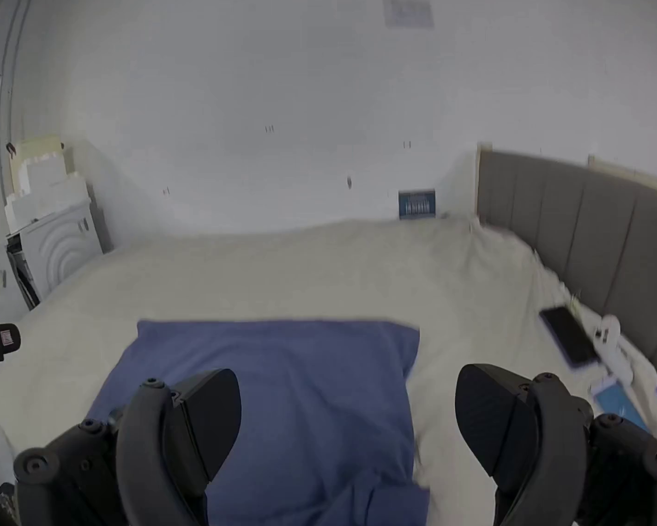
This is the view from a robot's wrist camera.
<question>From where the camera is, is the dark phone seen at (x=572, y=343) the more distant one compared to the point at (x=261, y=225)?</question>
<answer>No.</answer>
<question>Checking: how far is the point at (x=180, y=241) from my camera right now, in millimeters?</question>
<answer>1201 mm.</answer>
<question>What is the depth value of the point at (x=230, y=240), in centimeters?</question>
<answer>113.4 cm.</answer>
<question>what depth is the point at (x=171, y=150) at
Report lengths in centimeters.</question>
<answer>113.0 cm.</answer>
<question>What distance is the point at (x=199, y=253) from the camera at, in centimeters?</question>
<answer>100.7 cm.</answer>
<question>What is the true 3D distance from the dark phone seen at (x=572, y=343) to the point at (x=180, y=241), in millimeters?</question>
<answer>1503 mm.</answer>
